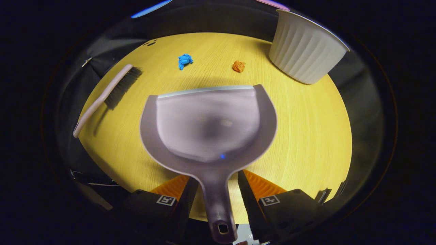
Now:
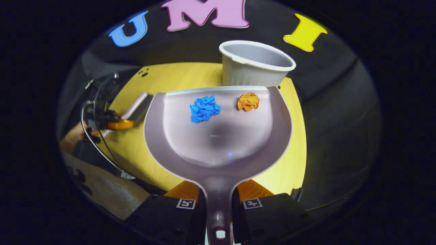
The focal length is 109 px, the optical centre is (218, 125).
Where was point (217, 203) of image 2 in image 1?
on the gripper
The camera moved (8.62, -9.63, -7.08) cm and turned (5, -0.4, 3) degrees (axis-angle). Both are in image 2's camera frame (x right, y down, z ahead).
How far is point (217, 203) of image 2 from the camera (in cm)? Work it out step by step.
In image 1: it moves with the camera, so can't triangulate
Depth: about 7.6 cm
